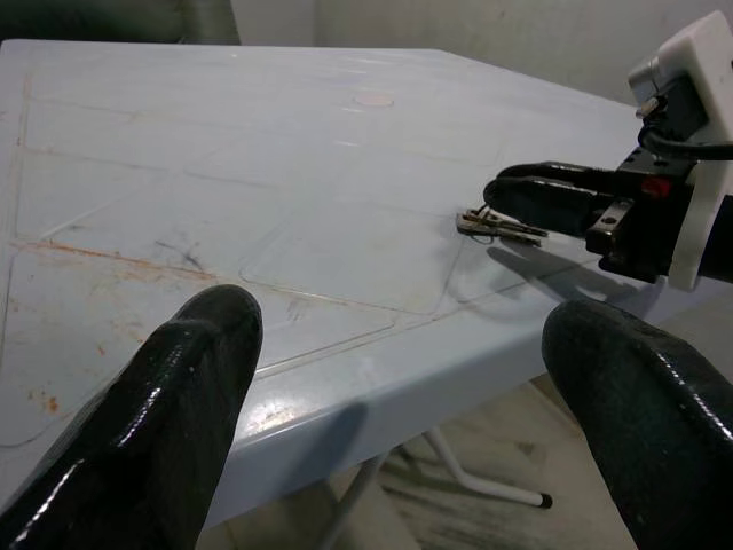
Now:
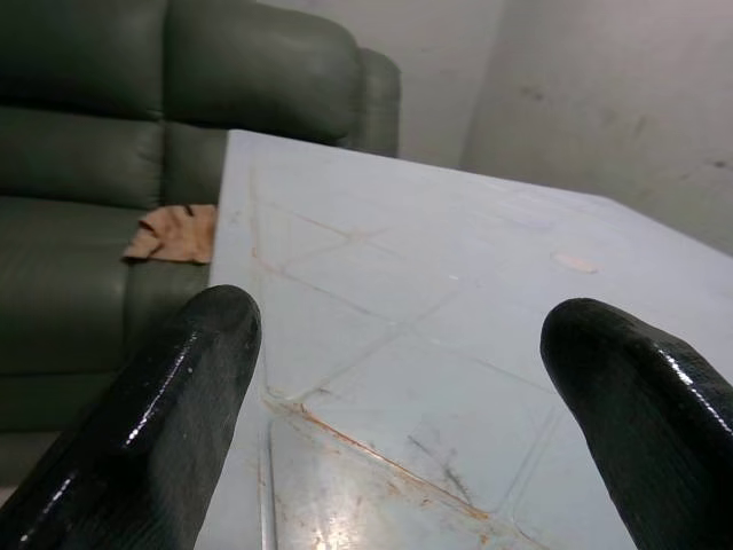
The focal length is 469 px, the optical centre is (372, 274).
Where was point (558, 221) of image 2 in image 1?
[373, 72]
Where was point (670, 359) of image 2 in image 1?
on the gripper
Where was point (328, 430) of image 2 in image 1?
[74, 251]
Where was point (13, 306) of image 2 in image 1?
out of view
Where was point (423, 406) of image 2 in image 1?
[176, 220]
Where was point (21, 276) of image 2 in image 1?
out of view
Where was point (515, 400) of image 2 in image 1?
[271, 202]
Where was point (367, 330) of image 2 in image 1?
[134, 180]
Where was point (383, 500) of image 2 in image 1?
[118, 283]
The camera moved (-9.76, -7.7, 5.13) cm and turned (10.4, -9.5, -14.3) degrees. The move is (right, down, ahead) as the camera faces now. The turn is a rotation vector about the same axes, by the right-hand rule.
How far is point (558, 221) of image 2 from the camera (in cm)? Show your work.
Match in image 1: (373, 72)
Lens distortion: small
Without the rotation = (373, 72) rotated by (-10.4, 9.5, 14.3) degrees = (487, 178)
Parallax in x = 487 - 558 = -71 px
Pixels from centre = 487 - 372 = 115 px
Depth = (focal length × move right - pixels from centre × move ahead) / parallax = (469 × (-9.76) - 115 × 5.13) / (-71) = (-4577.44 - 589.95) / (-71) = -5167.39 / (-71) = 72.8 cm
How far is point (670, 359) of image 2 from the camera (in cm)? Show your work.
Match in image 1: it moves with the camera, so can't triangulate
Depth ≈ 7.1 cm
